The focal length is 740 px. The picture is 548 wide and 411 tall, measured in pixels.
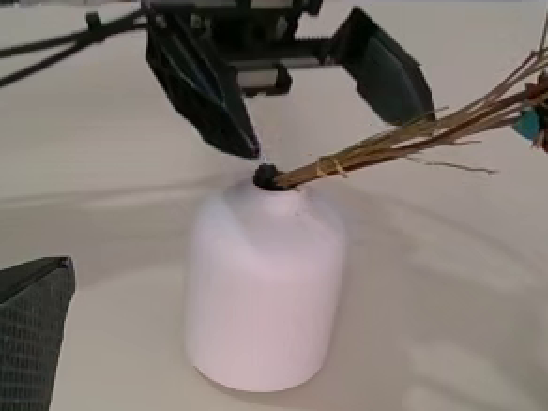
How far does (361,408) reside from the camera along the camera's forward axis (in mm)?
357

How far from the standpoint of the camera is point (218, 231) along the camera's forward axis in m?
0.313

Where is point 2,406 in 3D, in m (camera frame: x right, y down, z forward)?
(-0.028, 0.021, 0.075)

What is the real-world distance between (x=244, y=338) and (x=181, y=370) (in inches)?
2.25

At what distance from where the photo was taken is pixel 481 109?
25.1 centimetres

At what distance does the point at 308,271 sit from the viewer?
0.996ft

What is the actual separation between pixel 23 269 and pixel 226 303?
22.4 cm

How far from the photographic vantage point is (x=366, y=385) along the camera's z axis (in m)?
0.368

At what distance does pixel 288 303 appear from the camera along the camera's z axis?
30.7cm

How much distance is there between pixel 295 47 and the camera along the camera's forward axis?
319 mm

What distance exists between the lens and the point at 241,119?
266 mm

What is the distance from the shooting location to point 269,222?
1.001ft

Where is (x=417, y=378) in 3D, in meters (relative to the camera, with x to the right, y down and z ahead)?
(0.074, 0.089, 0.377)

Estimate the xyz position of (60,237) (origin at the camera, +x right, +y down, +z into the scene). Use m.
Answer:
(-0.125, 0.019, 0.431)
